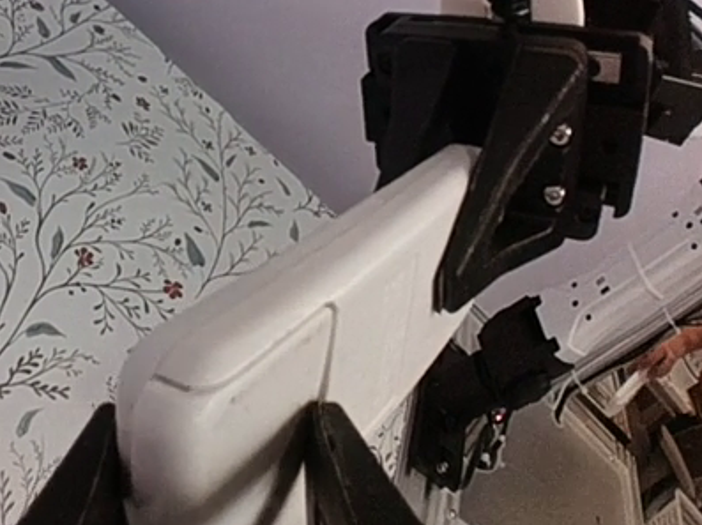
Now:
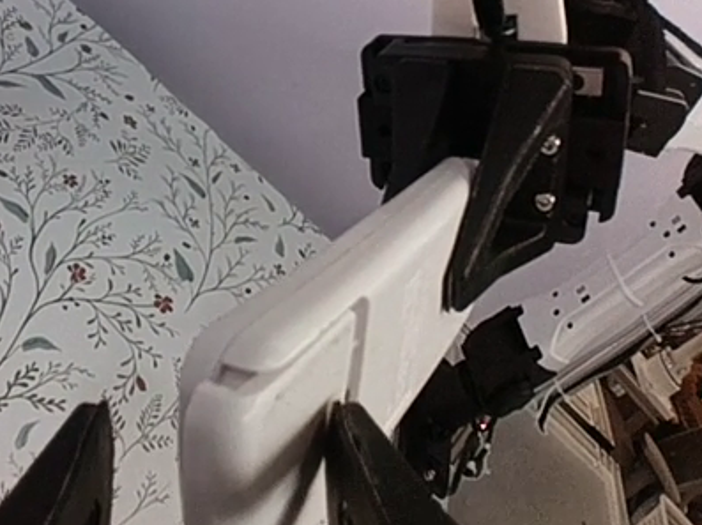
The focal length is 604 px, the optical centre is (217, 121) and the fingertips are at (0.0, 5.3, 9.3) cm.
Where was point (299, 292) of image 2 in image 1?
[261, 293]
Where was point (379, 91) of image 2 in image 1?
[382, 71]
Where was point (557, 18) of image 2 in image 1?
out of view
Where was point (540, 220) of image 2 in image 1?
[548, 214]
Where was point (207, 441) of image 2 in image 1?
[156, 443]
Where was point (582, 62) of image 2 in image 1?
[598, 46]
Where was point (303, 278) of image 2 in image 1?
[265, 278]
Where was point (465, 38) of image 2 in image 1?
[476, 17]
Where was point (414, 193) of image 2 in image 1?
[403, 185]
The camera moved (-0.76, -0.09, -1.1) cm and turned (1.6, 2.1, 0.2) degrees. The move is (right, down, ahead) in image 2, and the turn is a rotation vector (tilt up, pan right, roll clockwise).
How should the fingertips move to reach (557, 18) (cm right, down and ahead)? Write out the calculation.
In image 1: out of view, so can't triangulate
Depth ≈ 18.3 cm
Right of the camera ≈ 11.7 cm
Down from the camera ≈ -3.5 cm
From the fingertips = (right, down, depth) - fingertips = (11.7, -3.5, 18.3) - (0.0, 5.3, 9.3) = (11.7, -8.8, 9.0) cm
Would the fingertips close on that exact spot? no
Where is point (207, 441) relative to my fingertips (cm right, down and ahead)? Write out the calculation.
In image 1: (156, 443)
Lens distortion: large, but it has little effect on this depth
Corrected for the turn = (156, 443) rotated by (-1.6, -2.1, -0.2) degrees = (134, 467)
Disparity in x = 134 - 207 = -73 px
Pixels from centre = 134 - 217 = -83 px
Depth = (focal length · move right - pixels from centre · move ahead) / disparity = (604 · (-0.76) - (-83) · (-1.1)) / (-73) = (-459.04 - 91.3) / (-73) = -550.34 / (-73) = 7.5 cm
Right of the camera ≈ -0.1 cm
Down from the camera ≈ 4.4 cm
From the fingertips = (right, down, depth) - fingertips = (-0.1, 4.4, 7.5) - (0.0, 5.3, 9.3) = (-0.1, -0.9, -1.8) cm
Would the fingertips close on that exact spot? maybe
